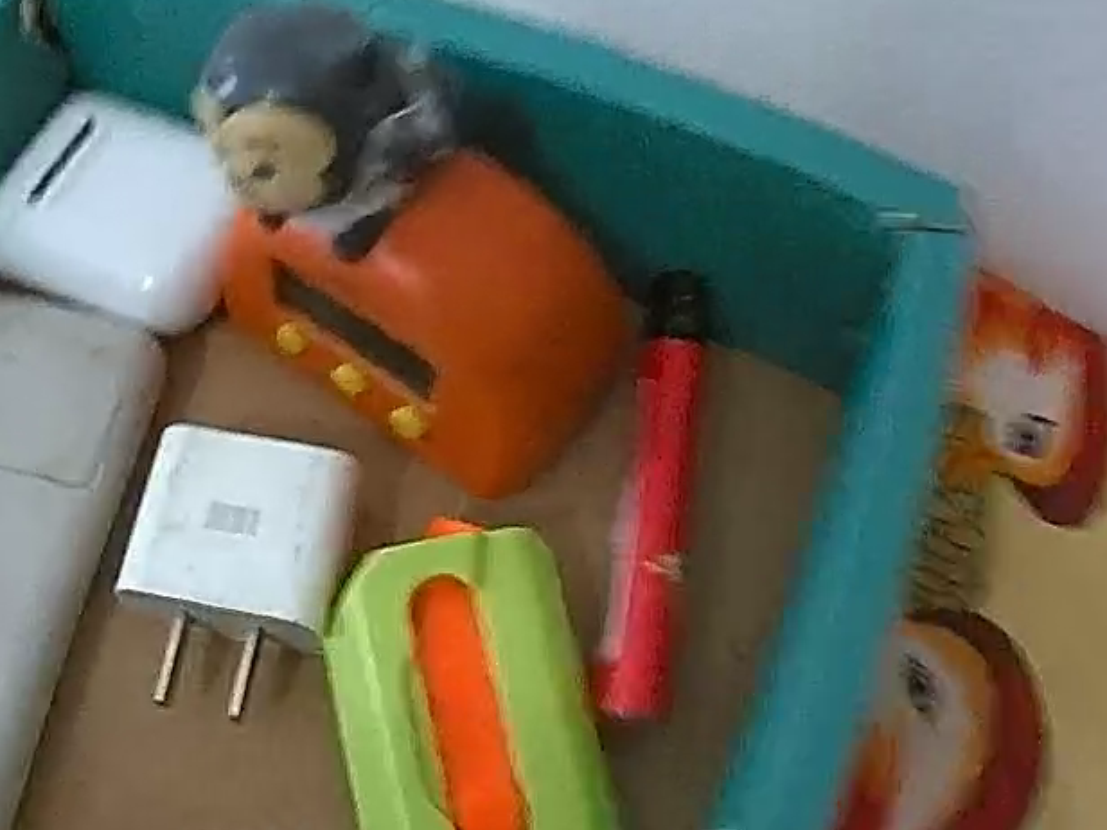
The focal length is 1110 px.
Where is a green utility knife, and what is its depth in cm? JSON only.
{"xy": [477, 755], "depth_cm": 16.9}
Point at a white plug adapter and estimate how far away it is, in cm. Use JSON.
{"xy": [234, 521], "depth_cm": 17.7}
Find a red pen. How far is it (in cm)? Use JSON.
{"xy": [656, 503], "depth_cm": 18.1}
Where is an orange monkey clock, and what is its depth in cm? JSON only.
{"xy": [432, 324], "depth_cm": 16.6}
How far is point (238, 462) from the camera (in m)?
0.181
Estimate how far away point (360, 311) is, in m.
0.173
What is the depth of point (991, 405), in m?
0.211
